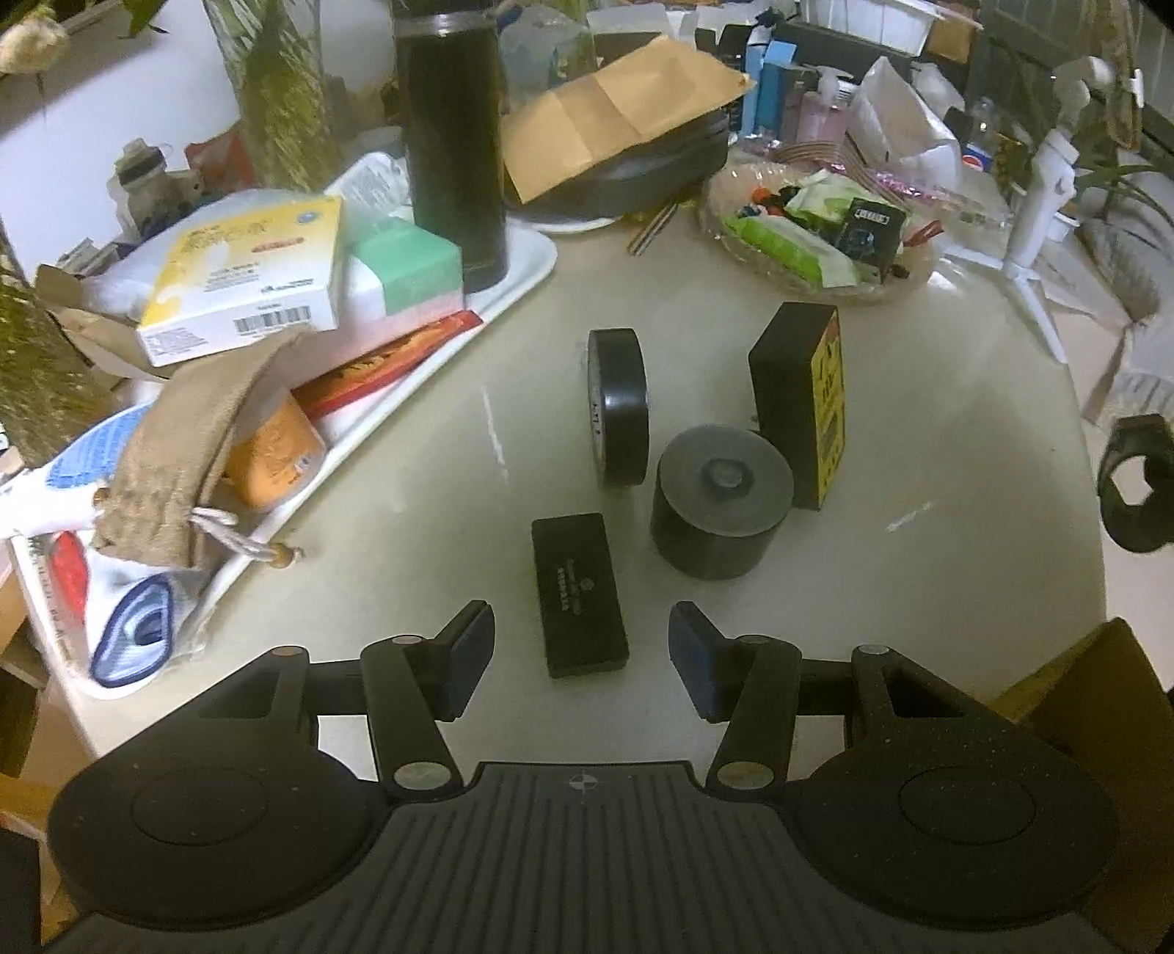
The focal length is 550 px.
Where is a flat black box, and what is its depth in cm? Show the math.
Location: (580, 593)
Edges: (538, 600), (616, 590)
Span in the image = √((616 − 538)² + (600 − 590)²) = 79 px
Physical span ≈ 3.2 cm
Distance = focal length × physical span / span in the image = 550 × 3.2 / 79 = 22.3 cm
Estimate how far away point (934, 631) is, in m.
0.220
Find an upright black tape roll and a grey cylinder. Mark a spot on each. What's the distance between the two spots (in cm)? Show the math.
Upright black tape roll: pixel (618, 408), depth ≈ 21.6 cm
Grey cylinder: pixel (721, 501), depth ≈ 21.6 cm
Offset across the image ≈ 5.6 cm
Depth offset = 21.6 − 21.6 = 0.0 cm
Total distance = √(offset across the image² + depth offset²) = √(5.6² + 0.0²) = 5.6 cm
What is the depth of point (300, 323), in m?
0.236
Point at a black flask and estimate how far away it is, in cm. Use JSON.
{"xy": [456, 140], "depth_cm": 28.1}
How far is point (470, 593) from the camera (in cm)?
23.6
